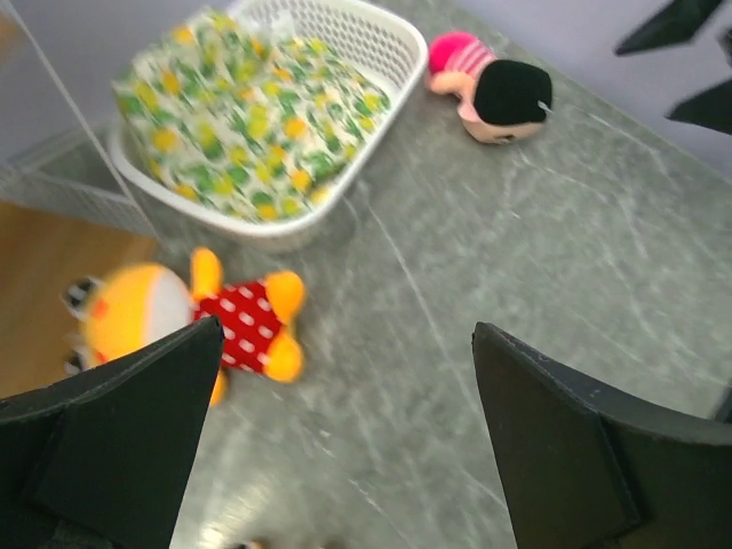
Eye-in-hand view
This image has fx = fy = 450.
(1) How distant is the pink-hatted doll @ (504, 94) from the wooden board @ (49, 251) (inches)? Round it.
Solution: 21 inches
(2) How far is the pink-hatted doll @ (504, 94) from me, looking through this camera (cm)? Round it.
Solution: 52 centimeters
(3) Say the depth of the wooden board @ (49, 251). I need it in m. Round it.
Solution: 0.45 meters
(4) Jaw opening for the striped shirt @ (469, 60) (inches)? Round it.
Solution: 2 inches
